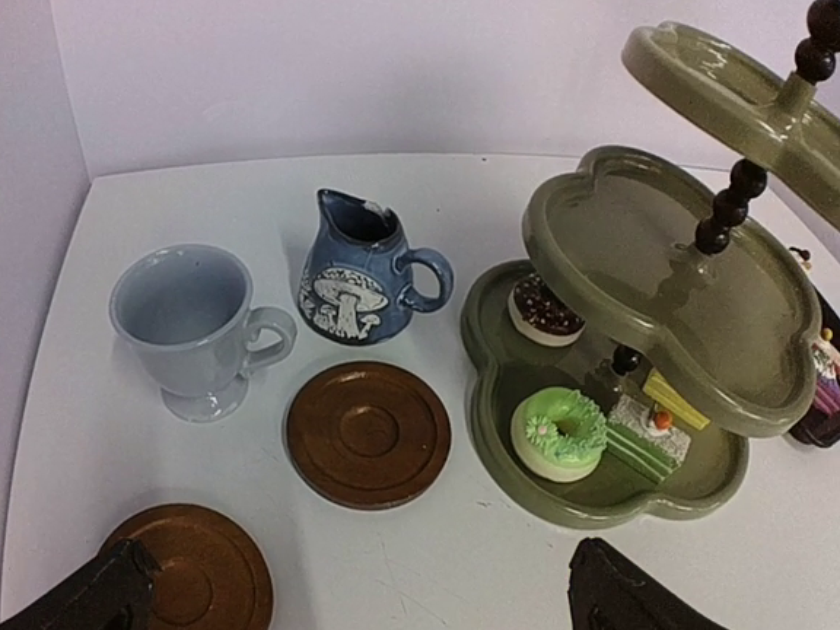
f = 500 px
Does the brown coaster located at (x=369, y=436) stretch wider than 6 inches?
Nope.
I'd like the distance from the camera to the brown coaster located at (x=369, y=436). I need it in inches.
12.8 inches.
